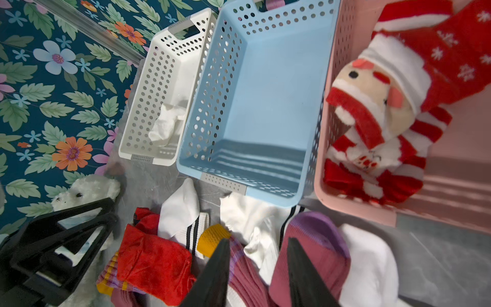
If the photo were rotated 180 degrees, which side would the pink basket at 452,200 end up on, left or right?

Left.

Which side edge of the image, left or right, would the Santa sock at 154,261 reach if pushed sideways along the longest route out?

Right.

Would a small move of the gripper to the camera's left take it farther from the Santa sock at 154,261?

No.

